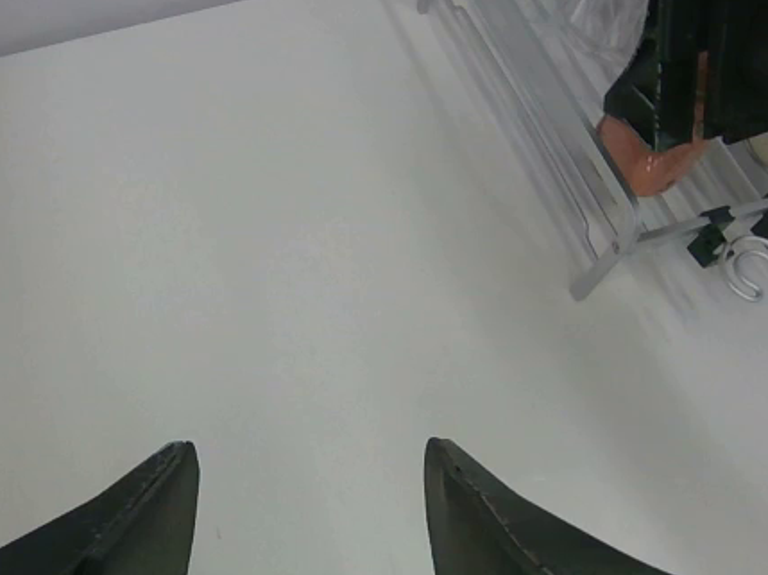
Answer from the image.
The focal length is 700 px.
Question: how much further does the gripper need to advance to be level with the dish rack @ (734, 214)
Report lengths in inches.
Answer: 11.5 inches

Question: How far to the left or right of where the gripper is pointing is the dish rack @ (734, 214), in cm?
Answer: right 27.9 centimetres

